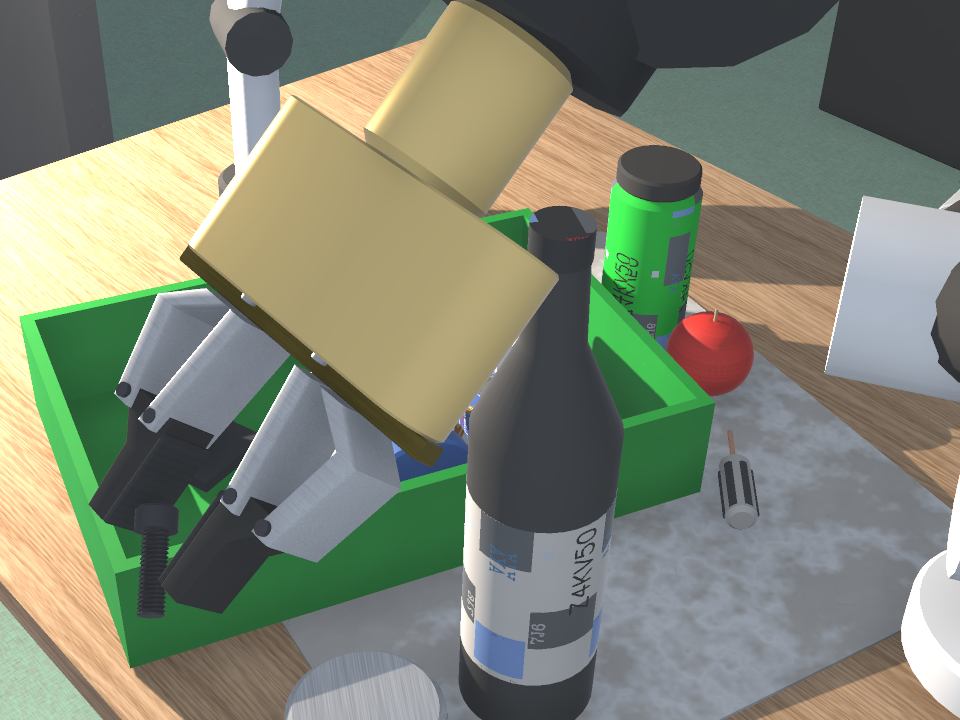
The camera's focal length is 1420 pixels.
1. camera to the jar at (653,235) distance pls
About 0.984 metres from the camera.
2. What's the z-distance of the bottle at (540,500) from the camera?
The depth is 0.673 metres.
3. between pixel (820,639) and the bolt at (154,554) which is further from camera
The farther one is pixel (820,639).
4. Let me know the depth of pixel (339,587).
Depth: 0.839 metres.
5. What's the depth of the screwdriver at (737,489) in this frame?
The screwdriver at (737,489) sits about 0.911 metres away.
